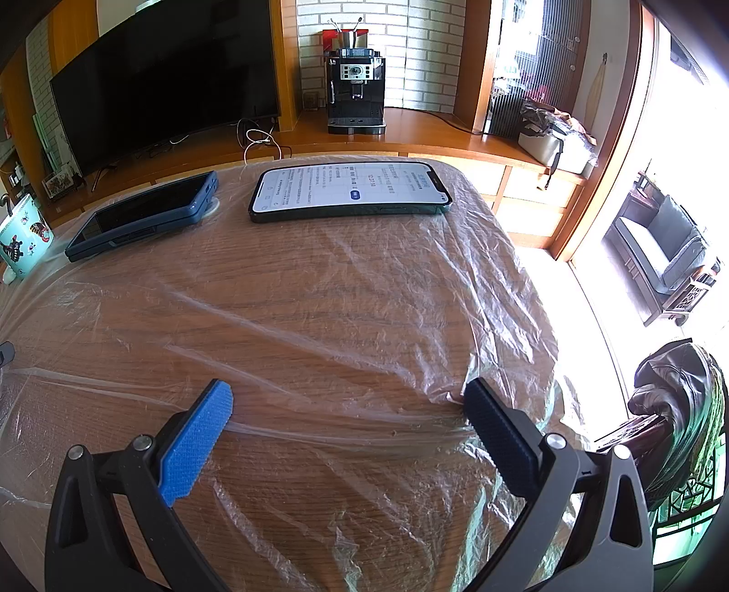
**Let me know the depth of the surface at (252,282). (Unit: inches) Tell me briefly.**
The surface at (252,282) has a depth from the camera of 5.9 in.

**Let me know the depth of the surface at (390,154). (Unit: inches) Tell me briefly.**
The surface at (390,154) has a depth from the camera of 36.5 in.

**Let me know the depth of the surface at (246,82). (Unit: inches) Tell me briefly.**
The surface at (246,82) has a depth from the camera of 31.5 in.

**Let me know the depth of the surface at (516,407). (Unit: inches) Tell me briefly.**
The surface at (516,407) has a depth from the camera of 4.2 in.

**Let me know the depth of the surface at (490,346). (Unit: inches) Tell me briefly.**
The surface at (490,346) has a depth from the camera of 5.0 in.

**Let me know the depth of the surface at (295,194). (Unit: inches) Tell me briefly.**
The surface at (295,194) has a depth from the camera of 7.5 in.

